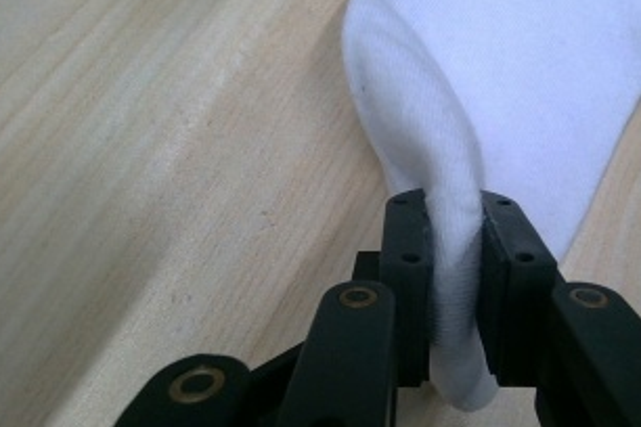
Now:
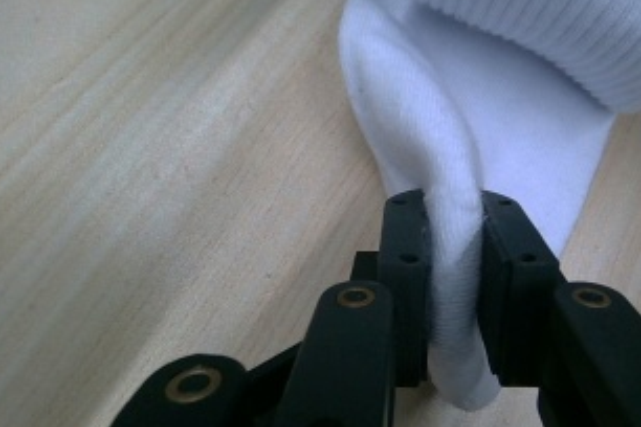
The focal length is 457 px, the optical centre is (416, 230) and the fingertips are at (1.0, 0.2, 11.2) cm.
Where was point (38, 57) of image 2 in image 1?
[34, 9]
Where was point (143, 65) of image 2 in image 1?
[135, 14]
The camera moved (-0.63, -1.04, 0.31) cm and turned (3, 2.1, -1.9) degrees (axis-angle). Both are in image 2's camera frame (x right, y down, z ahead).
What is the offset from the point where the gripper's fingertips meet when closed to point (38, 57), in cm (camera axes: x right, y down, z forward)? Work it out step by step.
Match in image 1: (34, 9)
Lens distortion: small
With the camera's turn undone = (34, 9) rotated by (-3, -2.1, 1.9) degrees = (22, 19)
Disparity in y = 19 - 57 = -38 px
Pixels from centre = 19 - 230 = -211 px
Depth = (focal length * move down - pixels from centre * move ahead) / disparity = (457 * (-1.04) - (-211) * 0.31) / (-38) = (-475.28 - (-65.41)) / (-38) = -409.87 / (-38) = 10.8 cm
Right of the camera = (x - centre x) * depth / focal length = (38 - 416) * 10.8 / 457 = -8.9 cm
Down from the camera = (y - centre y) * depth / focal length = (57 - 230) * 10.8 / 457 = -4.1 cm
Offset = (right, down, depth) - fingertips = (-8.9, -4.1, 10.8) - (1.0, 0.2, 11.2) = (-9.9, -4.3, -0.4) cm
Between the fingers? no
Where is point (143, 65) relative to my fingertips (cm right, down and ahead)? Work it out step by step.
Match in image 1: (135, 14)
Lens distortion: small
With the camera's turn undone = (135, 14) rotated by (-3, -2.1, 1.9) degrees = (125, 29)
Disparity in y = 29 - 65 = -36 px
Pixels from centre = 29 - 230 = -201 px
Depth = (focal length * move down - pixels from centre * move ahead) / disparity = (457 * (-1.04) - (-201) * 0.31) / (-36) = (-475.28 - (-62.31)) / (-36) = -412.97 / (-36) = 11.5 cm
Right of the camera = (x - centre x) * depth / focal length = (143 - 416) * 11.5 / 457 = -6.9 cm
Down from the camera = (y - centre y) * depth / focal length = (65 - 230) * 11.5 / 457 = -4.2 cm
Offset = (right, down, depth) - fingertips = (-6.9, -4.2, 11.5) - (1.0, 0.2, 11.2) = (-7.9, -4.4, 0.3) cm
Between the fingers? no
